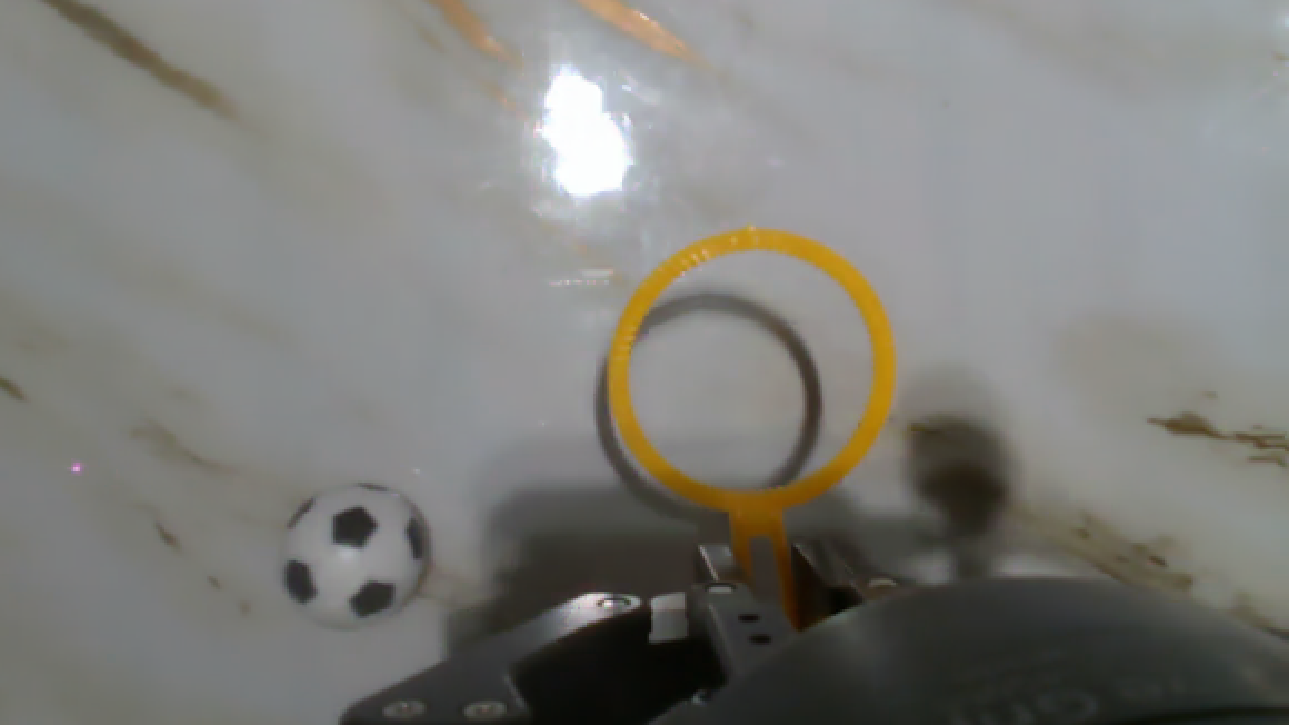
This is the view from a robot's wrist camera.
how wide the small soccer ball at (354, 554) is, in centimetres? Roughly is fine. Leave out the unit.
3
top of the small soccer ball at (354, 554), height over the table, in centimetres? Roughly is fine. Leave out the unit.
3
